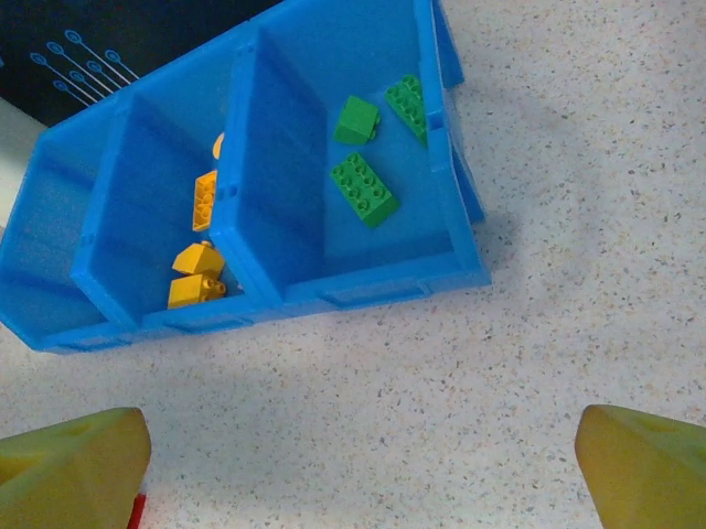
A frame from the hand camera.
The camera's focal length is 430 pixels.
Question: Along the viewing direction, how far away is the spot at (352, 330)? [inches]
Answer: 13.4 inches

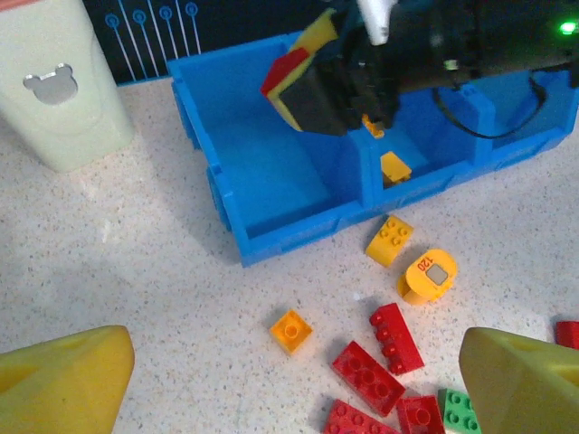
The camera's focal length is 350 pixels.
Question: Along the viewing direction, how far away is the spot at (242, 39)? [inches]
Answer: 22.6 inches

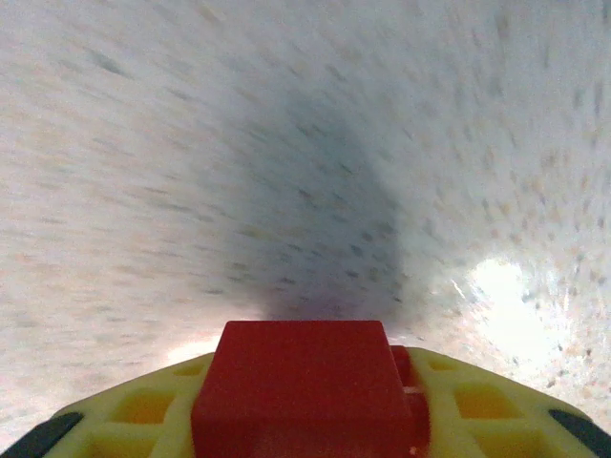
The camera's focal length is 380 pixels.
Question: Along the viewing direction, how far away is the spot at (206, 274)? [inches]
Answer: 4.4 inches

